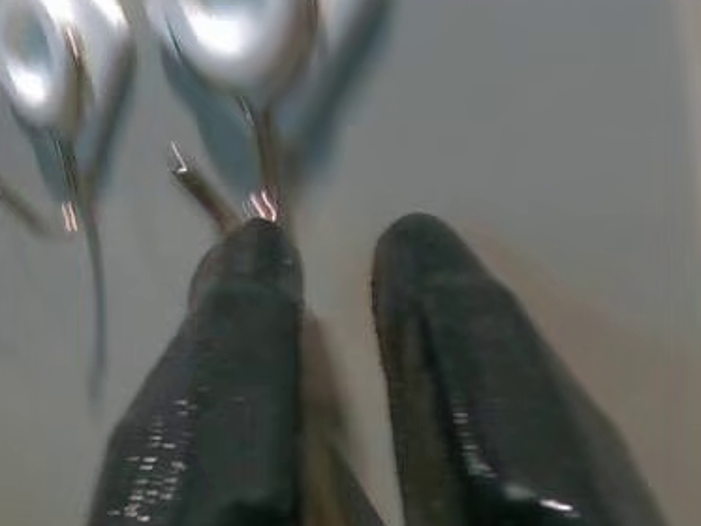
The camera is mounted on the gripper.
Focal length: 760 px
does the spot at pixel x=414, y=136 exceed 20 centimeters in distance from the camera No.
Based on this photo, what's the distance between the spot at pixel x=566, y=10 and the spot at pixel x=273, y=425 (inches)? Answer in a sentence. Going straight from the spot at pixel x=566, y=10 to the spot at pixel x=273, y=425 covers 2 inches.
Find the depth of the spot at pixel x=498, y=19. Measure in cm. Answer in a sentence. The spot at pixel x=498, y=19 lies at roughly 9 centimeters from the camera.
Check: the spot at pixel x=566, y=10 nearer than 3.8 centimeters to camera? No.
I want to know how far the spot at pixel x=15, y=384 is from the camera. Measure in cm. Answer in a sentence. From the viewpoint of this photo, the spot at pixel x=15, y=384 is 20 centimeters away.
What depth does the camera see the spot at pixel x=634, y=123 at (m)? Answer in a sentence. From where the picture was taken, the spot at pixel x=634, y=123 is about 0.09 meters away.
